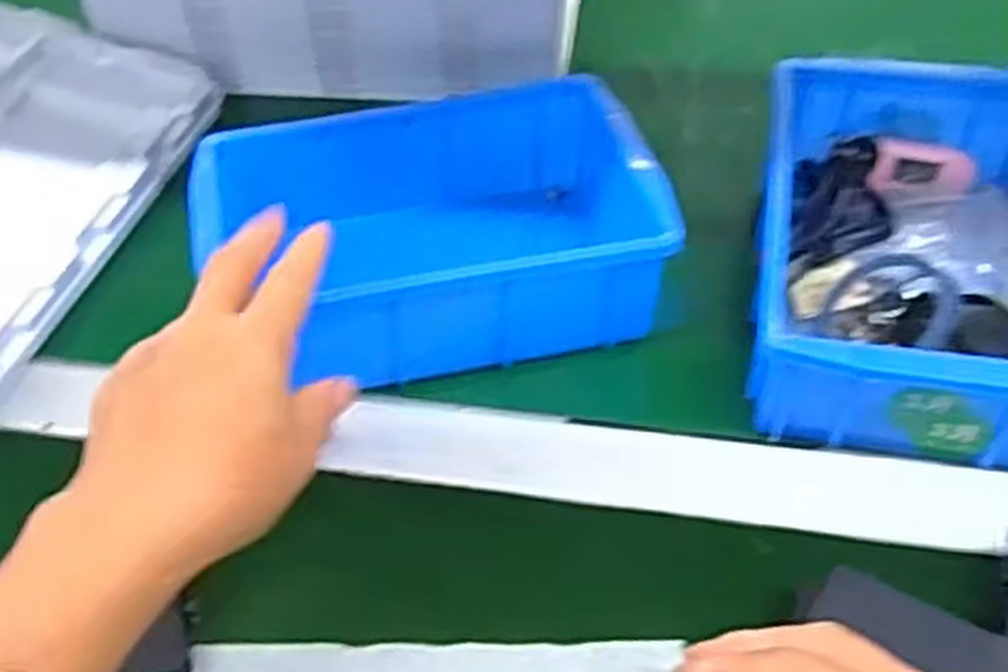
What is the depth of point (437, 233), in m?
0.465
